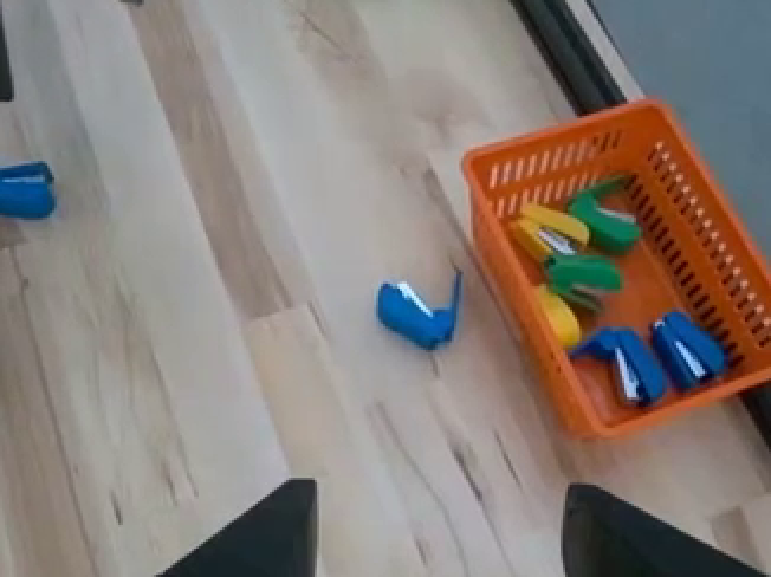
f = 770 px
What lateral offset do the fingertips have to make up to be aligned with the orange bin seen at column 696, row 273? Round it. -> 16 cm right.
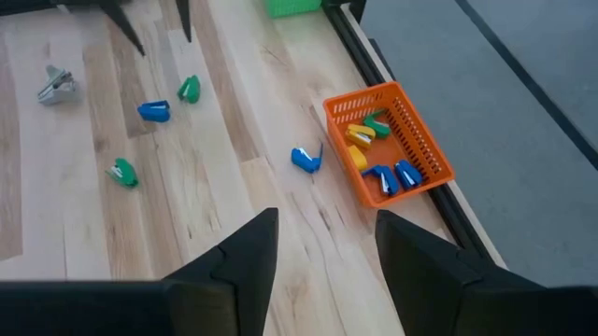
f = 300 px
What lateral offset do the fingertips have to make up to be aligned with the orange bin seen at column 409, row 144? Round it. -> 14 cm right.
